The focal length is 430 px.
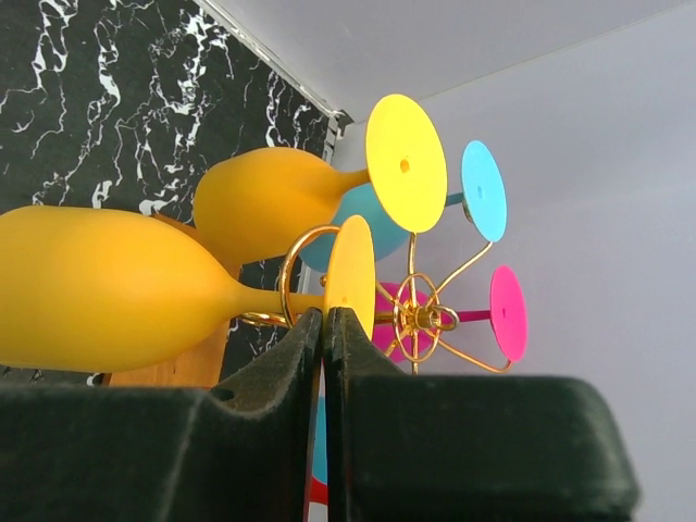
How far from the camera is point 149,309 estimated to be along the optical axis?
0.176 m

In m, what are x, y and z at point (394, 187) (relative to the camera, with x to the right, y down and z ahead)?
(0.023, -0.040, 0.222)

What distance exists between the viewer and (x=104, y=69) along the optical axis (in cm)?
44.5

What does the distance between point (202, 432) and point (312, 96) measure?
736 mm

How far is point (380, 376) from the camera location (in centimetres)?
3.5

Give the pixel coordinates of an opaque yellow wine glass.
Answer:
(110,287)

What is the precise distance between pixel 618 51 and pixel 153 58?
54.7cm

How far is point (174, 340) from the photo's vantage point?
189 mm

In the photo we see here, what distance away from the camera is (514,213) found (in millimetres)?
503

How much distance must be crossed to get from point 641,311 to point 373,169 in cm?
32.2

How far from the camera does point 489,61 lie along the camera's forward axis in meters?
0.605

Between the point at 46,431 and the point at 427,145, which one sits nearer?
the point at 46,431

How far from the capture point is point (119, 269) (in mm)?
173

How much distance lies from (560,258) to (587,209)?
60 millimetres

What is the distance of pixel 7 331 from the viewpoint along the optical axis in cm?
17.1

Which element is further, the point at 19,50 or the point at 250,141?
the point at 250,141

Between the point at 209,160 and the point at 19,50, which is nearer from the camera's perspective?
the point at 19,50

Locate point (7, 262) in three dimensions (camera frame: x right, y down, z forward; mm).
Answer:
(-137, -1, 170)
